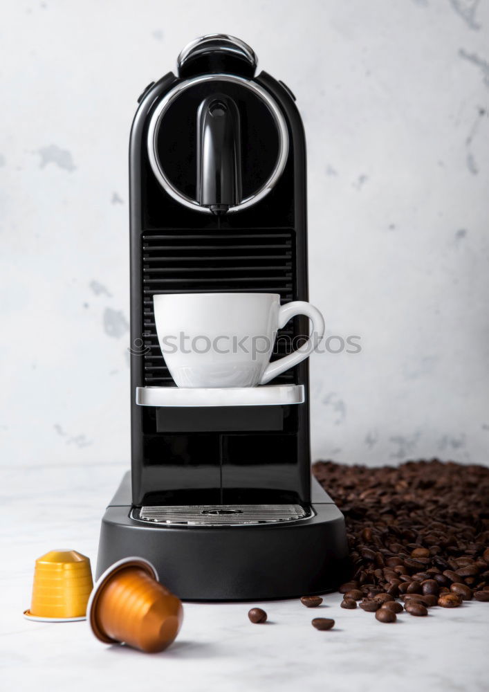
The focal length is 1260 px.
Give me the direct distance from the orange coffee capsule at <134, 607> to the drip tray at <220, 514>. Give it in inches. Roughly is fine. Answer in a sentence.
distance from the orange coffee capsule at <134, 607> to the drip tray at <220, 514> is roughly 4 inches
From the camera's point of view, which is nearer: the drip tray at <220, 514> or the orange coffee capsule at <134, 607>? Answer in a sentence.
Out of the drip tray at <220, 514> and the orange coffee capsule at <134, 607>, closest to the camera is the orange coffee capsule.
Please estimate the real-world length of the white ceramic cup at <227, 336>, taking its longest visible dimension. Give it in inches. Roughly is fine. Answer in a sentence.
Taking its longest dimension, the white ceramic cup at <227, 336> measures about 3 inches.
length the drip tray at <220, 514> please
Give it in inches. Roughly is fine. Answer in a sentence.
Physically, the drip tray at <220, 514> is about 3 inches in length.
